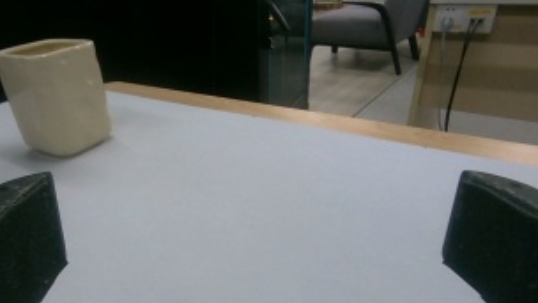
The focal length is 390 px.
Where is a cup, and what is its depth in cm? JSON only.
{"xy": [48, 68], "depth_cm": 36.6}
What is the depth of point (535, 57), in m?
1.202
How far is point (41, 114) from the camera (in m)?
0.387
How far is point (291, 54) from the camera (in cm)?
188.7
